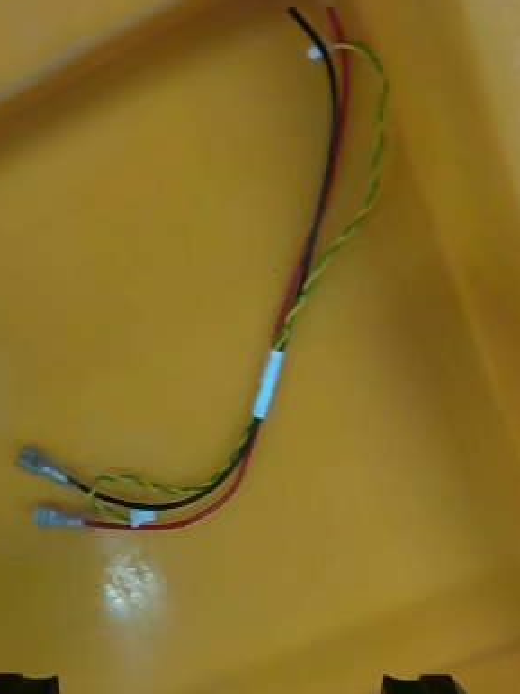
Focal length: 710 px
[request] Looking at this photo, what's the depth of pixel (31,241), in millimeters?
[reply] approximately 204mm
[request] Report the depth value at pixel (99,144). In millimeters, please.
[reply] approximately 195mm
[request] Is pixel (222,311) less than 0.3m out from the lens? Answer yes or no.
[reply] yes
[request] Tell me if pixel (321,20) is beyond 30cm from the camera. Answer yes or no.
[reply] no
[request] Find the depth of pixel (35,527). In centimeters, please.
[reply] approximately 24.7cm
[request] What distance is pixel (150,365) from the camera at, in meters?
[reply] approximately 0.225m
